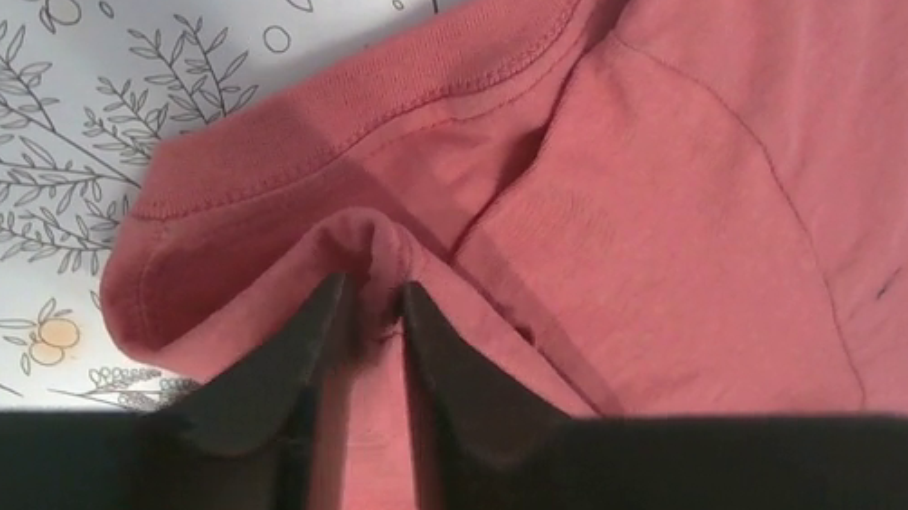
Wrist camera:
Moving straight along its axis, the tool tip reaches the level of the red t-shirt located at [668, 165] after 50 mm.
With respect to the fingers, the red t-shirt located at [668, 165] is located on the right.
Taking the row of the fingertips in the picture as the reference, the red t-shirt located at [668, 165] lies above it.
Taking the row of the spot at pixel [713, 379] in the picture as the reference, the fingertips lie above it.
